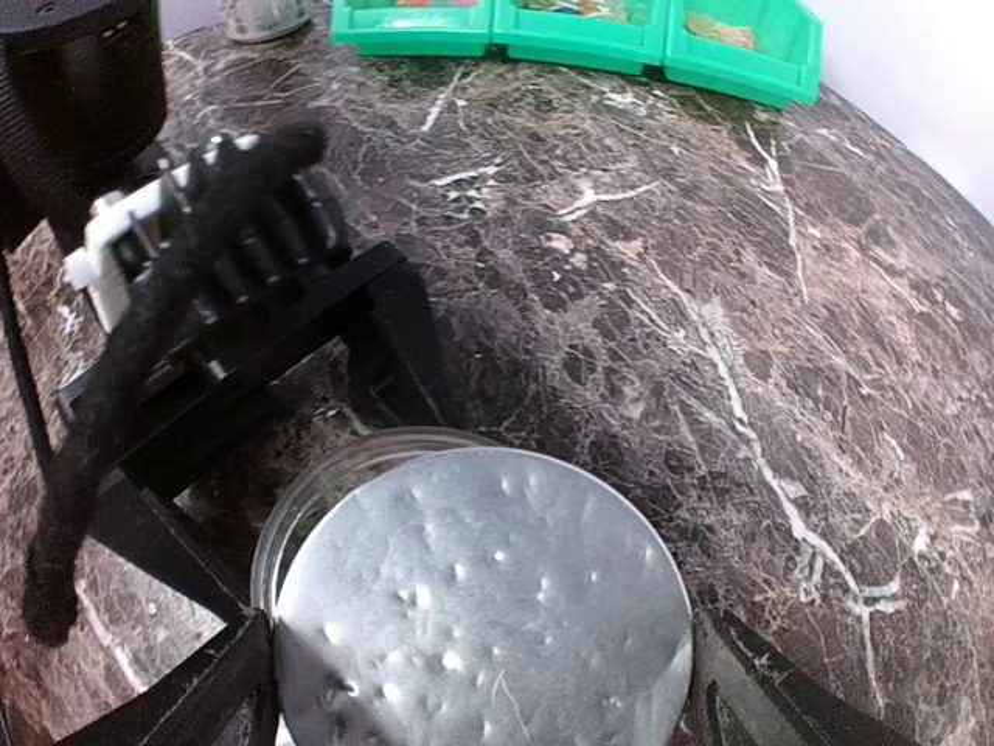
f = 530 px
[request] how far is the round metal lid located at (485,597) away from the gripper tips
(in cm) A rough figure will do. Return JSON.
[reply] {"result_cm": 1}
